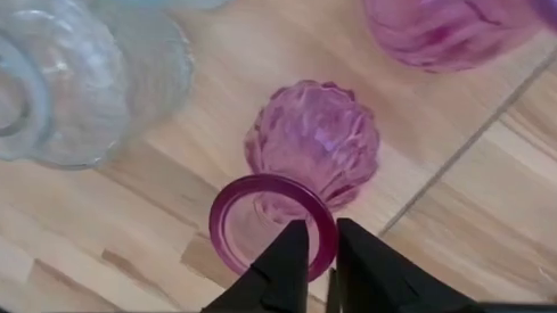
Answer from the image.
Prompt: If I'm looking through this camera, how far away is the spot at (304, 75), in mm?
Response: 198 mm

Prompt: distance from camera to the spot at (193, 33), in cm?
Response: 20.2 cm

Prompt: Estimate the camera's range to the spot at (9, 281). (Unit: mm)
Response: 368 mm

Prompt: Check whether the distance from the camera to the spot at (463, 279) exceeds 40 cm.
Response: no

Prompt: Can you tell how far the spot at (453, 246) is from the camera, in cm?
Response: 26.3 cm

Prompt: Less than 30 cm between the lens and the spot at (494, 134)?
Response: yes

